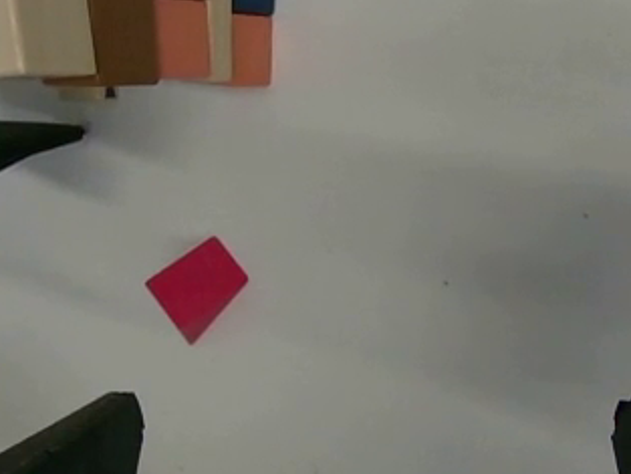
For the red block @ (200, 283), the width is four centimetres.
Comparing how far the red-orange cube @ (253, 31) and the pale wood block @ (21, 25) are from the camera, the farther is the red-orange cube.
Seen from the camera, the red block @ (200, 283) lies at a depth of thirty-eight centimetres.
